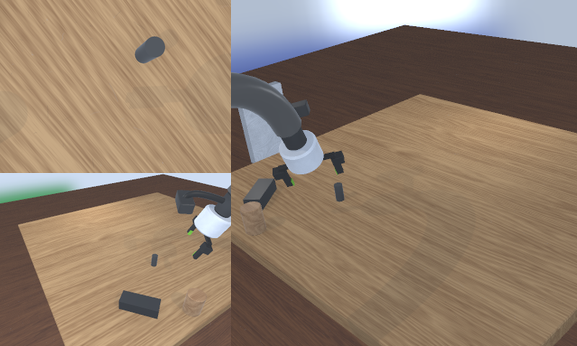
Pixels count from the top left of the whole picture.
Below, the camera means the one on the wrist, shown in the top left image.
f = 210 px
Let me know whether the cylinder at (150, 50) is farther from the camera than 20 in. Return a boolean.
False

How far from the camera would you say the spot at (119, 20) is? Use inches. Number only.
8.9

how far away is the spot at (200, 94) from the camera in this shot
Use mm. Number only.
235

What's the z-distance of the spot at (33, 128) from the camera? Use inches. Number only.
8.3

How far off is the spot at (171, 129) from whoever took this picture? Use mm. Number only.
229

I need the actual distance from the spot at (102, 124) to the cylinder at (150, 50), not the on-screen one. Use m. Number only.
0.090

